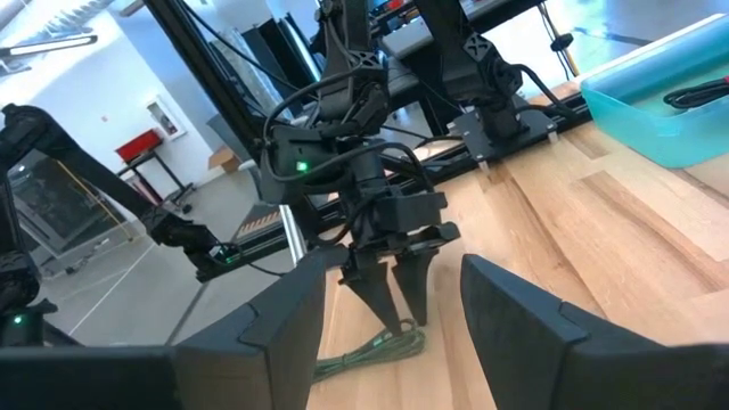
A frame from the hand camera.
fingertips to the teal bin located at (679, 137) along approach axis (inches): 10.8
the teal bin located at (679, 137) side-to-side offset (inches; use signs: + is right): +12.2
